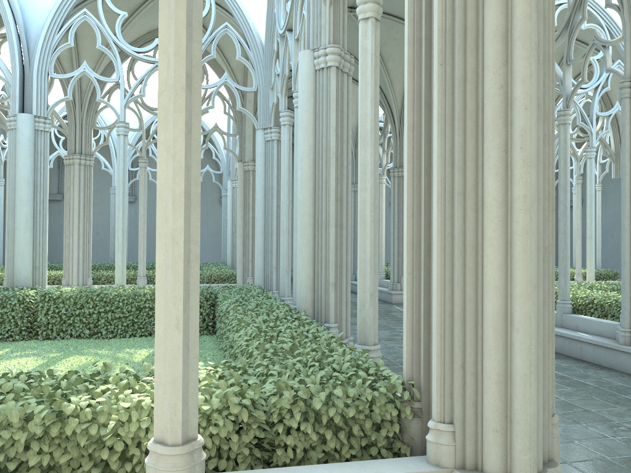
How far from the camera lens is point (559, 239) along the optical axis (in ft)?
30.6

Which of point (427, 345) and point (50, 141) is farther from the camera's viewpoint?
point (50, 141)

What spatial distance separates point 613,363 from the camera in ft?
25.3

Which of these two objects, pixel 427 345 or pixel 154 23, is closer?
pixel 427 345

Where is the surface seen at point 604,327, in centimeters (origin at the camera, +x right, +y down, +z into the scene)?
(439, 138, 829)

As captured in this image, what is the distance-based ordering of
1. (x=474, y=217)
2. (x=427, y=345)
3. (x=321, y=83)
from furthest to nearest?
(x=321, y=83), (x=427, y=345), (x=474, y=217)

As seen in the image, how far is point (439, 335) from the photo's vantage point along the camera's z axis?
2.85m

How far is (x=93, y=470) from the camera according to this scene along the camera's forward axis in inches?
108

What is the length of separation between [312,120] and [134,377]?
406 cm

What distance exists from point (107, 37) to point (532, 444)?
10.5m

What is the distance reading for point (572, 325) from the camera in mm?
9004

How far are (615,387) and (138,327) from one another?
744 cm

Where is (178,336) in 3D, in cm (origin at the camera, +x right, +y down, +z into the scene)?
(-63, 46, 250)

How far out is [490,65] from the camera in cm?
274

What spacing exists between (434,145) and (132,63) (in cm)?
1408

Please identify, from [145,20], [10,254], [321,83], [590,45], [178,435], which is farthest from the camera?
[145,20]

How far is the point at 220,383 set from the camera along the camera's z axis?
303 cm

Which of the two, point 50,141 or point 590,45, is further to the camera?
point 50,141

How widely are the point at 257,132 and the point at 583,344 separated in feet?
23.1

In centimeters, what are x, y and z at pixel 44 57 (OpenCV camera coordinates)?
(-504, -333, 1017)

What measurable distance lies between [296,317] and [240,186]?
9.97 meters

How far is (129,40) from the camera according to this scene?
14748 millimetres

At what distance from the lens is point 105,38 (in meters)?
14.0
